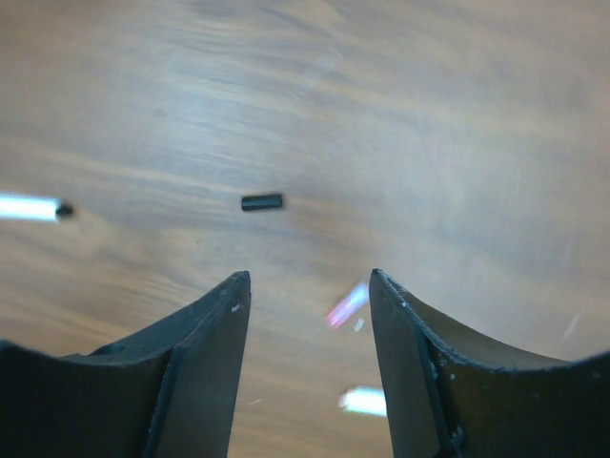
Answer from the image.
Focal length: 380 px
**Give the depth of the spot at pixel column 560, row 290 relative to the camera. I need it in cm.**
28.5 centimeters.

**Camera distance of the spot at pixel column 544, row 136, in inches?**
10.6 inches.

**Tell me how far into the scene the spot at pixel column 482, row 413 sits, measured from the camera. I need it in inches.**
2.1 inches.

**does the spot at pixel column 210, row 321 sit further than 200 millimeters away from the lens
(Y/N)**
N.

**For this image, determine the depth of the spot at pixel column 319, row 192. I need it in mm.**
286 millimeters.

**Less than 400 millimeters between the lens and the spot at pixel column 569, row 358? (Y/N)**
Y.

